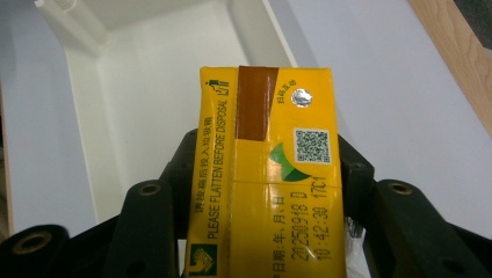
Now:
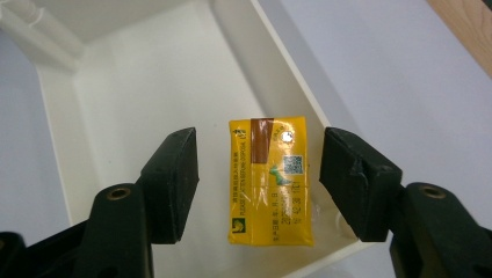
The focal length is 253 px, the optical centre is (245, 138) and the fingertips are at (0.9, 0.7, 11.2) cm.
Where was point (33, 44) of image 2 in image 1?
[65, 28]
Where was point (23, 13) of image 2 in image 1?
[61, 0]
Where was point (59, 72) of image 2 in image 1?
[85, 55]
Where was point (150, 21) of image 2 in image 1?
[170, 15]
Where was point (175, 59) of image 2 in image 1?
[192, 54]
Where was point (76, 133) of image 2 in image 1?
[97, 114]
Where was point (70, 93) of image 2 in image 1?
[93, 75]
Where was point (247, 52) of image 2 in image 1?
[258, 54]
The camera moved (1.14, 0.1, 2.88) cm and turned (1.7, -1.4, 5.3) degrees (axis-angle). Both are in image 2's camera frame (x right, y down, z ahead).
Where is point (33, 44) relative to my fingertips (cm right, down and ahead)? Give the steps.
Same point in image 1: (65, 28)
Lens distortion: small
Without the rotation = (65, 28) rotated by (-1.7, 1.4, -5.3) degrees = (67, 55)
Disparity in x = 67 - 33 = 34 px
Pixels from centre = 67 - 245 = -178 px
Depth = (focal length * move right - pixels from centre * move ahead) / disparity = (253 * 1.14 - (-178) * 2.88) / 34 = (288.42 - (-512.64)) / 34 = 801.06 / 34 = 23.6 cm
Right of the camera ≈ -20.0 cm
Down from the camera ≈ -8.9 cm
From the fingertips = (right, down, depth) - fingertips = (-20.0, -8.9, 23.6) - (0.9, 0.7, 11.2) = (-20.9, -9.6, 12.4) cm
Between the fingers? no
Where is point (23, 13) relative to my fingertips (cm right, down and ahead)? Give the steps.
Same point in image 1: (61, 0)
Lens distortion: small
Without the rotation = (61, 0) rotated by (-1.7, 1.4, -5.3) degrees = (62, 29)
Disparity in x = 62 - 23 = 39 px
Pixels from centre = 62 - 245 = -183 px
Depth = (focal length * move right - pixels from centre * move ahead) / disparity = (253 * 1.14 - (-183) * 2.88) / 39 = (288.42 - (-527.04)) / 39 = 815.46 / 39 = 20.9 cm
Right of the camera ≈ -18.4 cm
Down from the camera ≈ -10.5 cm
From the fingertips = (right, down, depth) - fingertips = (-18.4, -10.5, 20.9) - (0.9, 0.7, 11.2) = (-19.3, -11.2, 9.7) cm
Between the fingers? no
